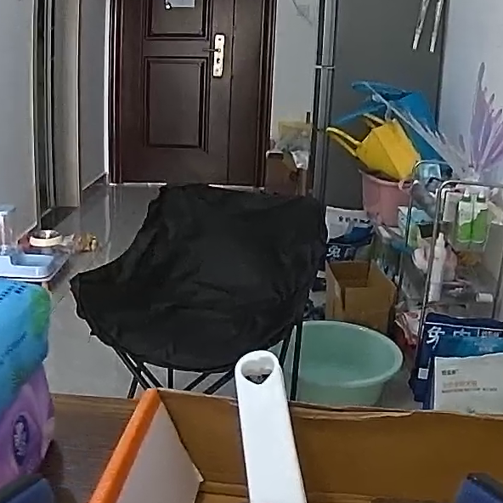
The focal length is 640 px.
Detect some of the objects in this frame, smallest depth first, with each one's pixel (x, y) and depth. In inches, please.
1. black folding chair: [211, 277]; 63.3 in
2. green plastic basin: [343, 364]; 74.0 in
3. cardboard box: [358, 292]; 82.4 in

